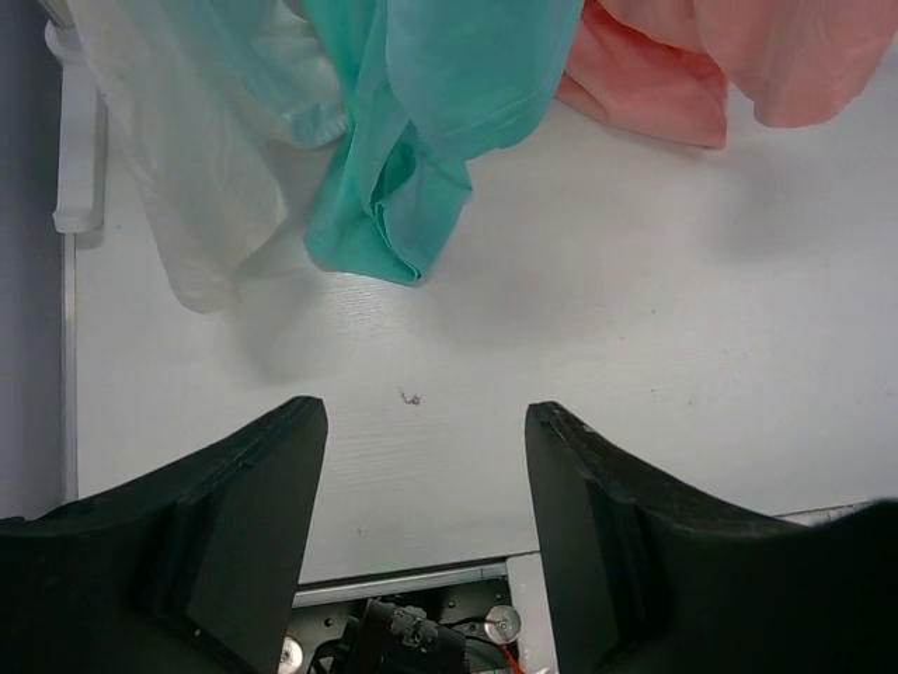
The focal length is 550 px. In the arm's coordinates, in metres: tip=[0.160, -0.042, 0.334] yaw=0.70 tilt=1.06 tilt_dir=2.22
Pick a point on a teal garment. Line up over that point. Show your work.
Teal garment: pixel (451, 83)
Going straight down, the gripper lands at: (408, 432)
Offset right in the image ≈ 0.014 m
Offset up in the image ≈ 0.147 m
Image right, in the arm's axes = (cos(yaw), sin(yaw)) = (cos(0.70), sin(0.70)) = (0.765, 0.644)
Image up, in the arm's axes = (-sin(yaw), cos(yaw)) = (-0.644, 0.765)
Move = offset right × image right + offset up × image up = 0.014 × (0.765, 0.644) + 0.147 × (-0.644, 0.765) = (-0.084, 0.121) m
Target = tip + move = (0.160, -0.042) + (-0.084, 0.121) = (0.076, 0.079) m
Distance to move = √((-0.084)² + 0.121²) = 0.147 m
Lined up before moving (within 0.02 m)? 0.147 ≥ 0.02, so no
